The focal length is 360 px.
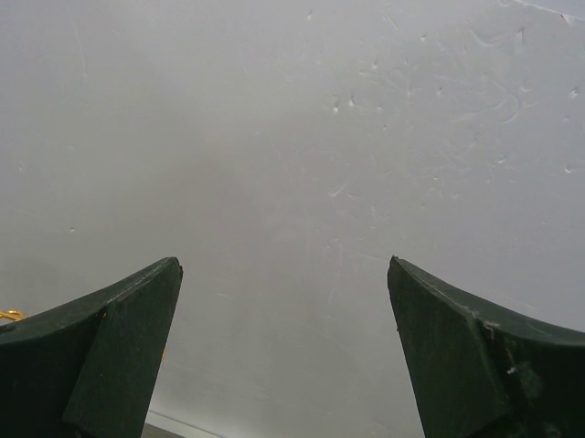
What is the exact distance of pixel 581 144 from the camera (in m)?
0.308

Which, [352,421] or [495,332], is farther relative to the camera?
[352,421]

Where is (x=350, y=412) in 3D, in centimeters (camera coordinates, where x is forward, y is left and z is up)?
(45.4, -8.0, -24.2)

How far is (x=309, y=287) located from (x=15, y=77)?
1.265 feet

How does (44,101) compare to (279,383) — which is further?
(279,383)

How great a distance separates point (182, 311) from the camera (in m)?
0.442

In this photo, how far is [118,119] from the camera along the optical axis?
1.220ft

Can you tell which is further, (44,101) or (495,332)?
(44,101)

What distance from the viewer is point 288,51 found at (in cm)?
32.5

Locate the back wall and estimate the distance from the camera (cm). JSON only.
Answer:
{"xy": [284, 265], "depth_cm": 39.8}

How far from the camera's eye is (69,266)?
1.463 feet

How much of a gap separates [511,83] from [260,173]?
23.7cm

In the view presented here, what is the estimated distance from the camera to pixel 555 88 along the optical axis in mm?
298

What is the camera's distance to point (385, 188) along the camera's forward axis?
0.351 m

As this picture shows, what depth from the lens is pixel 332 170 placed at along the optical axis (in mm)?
354

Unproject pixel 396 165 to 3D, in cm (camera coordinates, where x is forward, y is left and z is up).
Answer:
(34.2, -10.4, 5.5)

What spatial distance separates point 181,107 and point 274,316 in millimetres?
252

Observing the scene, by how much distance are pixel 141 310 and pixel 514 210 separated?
346 mm
